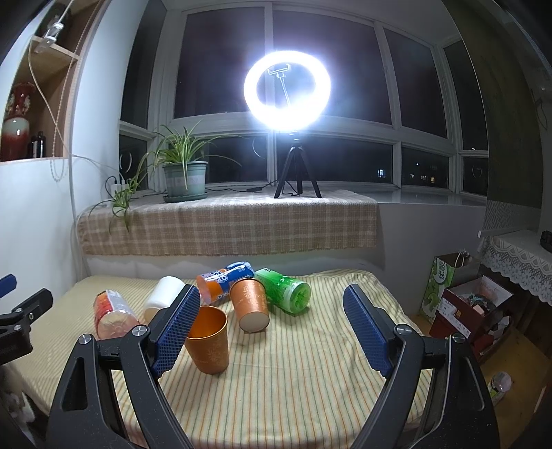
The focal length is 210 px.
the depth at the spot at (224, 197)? 63.6 cm
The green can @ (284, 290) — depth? 37.8 cm
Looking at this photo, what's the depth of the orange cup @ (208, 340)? 21.9 cm
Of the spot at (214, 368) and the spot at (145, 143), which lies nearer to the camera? the spot at (214, 368)
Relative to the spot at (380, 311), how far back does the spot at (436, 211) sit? 46.3 cm
